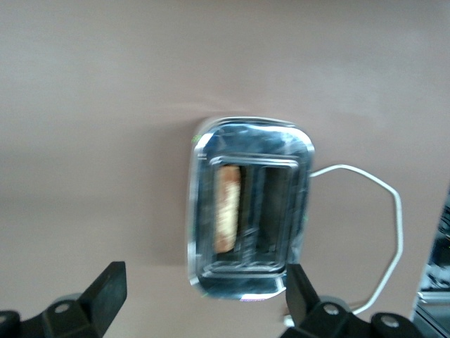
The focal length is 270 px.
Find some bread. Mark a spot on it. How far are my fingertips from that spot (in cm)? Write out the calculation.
Where the fingertips would meet: at (208, 269), depth: about 16.4 cm
Bread: at (226, 208), depth: about 35.3 cm
Forward = object depth - fingertip depth = 35.3 - 16.4 = 18.9 cm
Right of the fingertips: about 1.1 cm
Down from the fingertips: about -1.0 cm
Straight-line distance = sqrt(forward^2 + right^2 + down^2) = sqrt(18.9^2 + 1.1^2 + (-1.0)^2) = 19.0 cm
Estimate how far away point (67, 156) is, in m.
0.478
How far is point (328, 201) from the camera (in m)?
0.563
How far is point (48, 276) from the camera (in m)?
0.521
